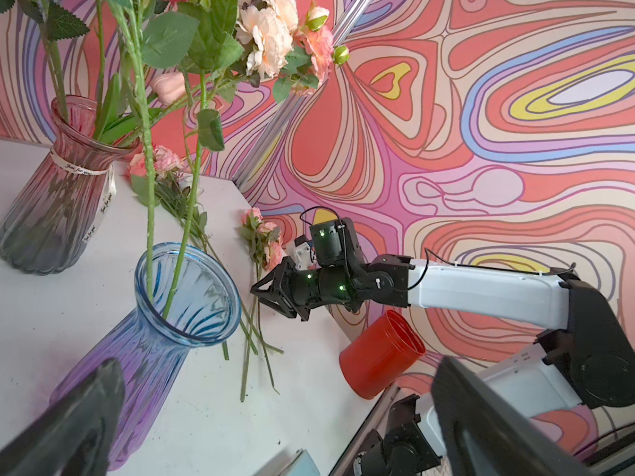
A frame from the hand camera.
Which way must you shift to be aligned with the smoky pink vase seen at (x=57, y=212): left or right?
Left
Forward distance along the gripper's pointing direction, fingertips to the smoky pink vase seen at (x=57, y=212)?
~11.2 in
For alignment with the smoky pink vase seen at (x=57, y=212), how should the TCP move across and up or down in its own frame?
10.6 in to the left / 4.1 in down
